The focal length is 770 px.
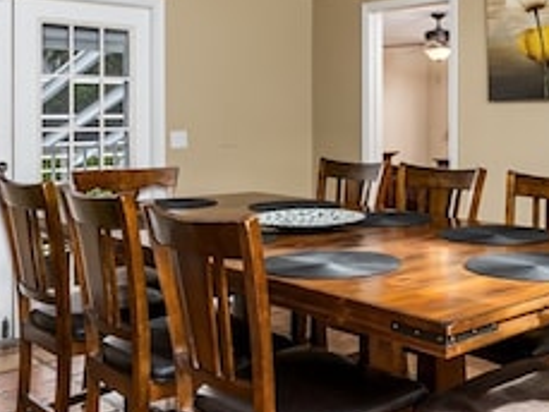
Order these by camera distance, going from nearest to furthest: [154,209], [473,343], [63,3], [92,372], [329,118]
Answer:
[473,343], [154,209], [92,372], [63,3], [329,118]

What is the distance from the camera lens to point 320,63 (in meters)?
5.54

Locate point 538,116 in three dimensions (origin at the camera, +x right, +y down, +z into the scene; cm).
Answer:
(143, -48, 400)

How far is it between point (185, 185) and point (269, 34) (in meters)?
1.19

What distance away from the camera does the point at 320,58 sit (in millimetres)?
5533

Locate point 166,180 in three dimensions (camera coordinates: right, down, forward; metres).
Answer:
(-0.50, -0.13, 3.96)

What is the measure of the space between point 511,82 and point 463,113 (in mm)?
423

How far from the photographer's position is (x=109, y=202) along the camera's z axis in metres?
2.04

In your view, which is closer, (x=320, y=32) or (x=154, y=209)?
(x=154, y=209)

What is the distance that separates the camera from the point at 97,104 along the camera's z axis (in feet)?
15.9

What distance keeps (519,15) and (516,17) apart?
0.02 meters

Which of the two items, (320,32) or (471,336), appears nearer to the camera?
(471,336)

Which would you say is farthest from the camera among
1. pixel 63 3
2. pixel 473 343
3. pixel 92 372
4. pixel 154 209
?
pixel 63 3

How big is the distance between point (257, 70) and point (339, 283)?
3.72m

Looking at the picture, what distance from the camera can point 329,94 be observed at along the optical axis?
18.0 feet

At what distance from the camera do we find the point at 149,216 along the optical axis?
1.87 meters

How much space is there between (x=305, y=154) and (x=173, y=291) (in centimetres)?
385

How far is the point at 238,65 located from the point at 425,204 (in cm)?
231

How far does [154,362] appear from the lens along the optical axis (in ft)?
7.36

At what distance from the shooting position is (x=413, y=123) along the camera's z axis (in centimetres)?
997

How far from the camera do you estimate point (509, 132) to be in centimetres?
417

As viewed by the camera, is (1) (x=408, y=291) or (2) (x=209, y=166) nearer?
(1) (x=408, y=291)

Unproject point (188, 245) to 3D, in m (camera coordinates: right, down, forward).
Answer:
(-0.17, 0.08, 1.74)
